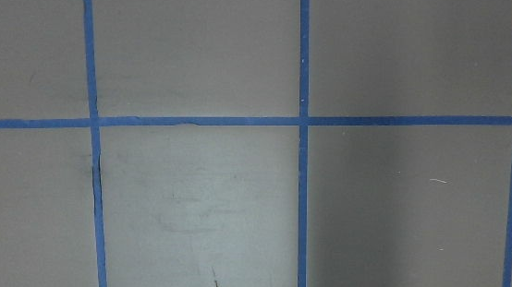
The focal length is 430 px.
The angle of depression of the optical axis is 84°.
